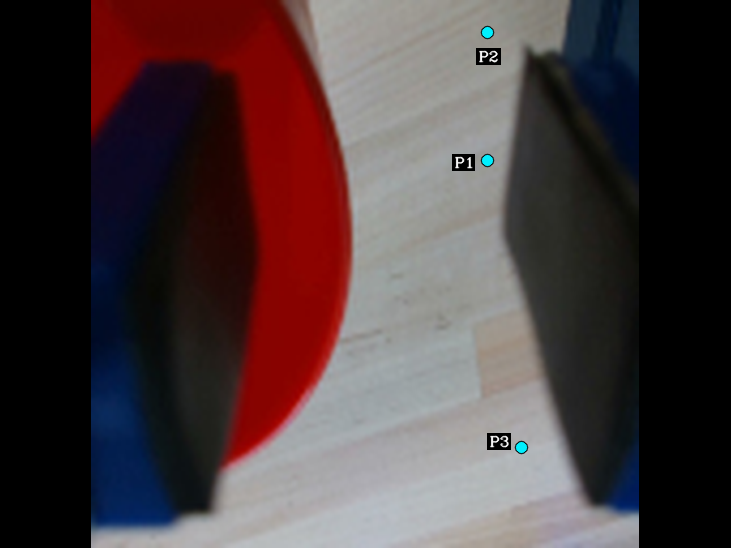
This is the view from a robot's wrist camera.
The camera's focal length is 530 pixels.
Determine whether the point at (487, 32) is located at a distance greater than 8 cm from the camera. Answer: Yes
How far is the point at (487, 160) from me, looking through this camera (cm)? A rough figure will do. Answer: ~18 cm
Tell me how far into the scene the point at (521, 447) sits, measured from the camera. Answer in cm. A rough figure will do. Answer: ~26 cm
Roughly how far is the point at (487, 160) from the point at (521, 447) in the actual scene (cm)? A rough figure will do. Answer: ~13 cm
